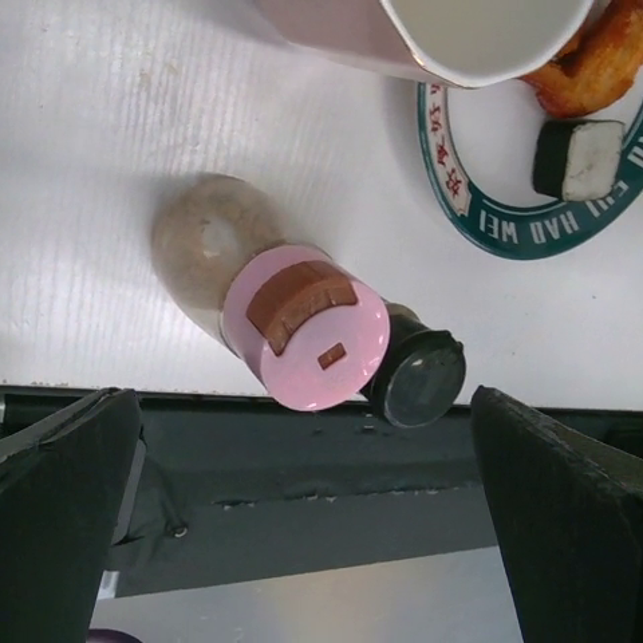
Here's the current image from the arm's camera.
The plate located at (478, 126) stays put; if you carried the pink-lidded jar there, would you move it right or left across the image?
[A] left [B] right
[B] right
In the image, going from the plate located at (478, 126) to the pink-lidded jar, is the direction up or down?
[A] up [B] down
[B] down
The pink-lidded jar stays put while the plate located at (478, 126) is moved to it. Is that move closer to the camera or farther from the camera?
[A] closer [B] farther
[A] closer
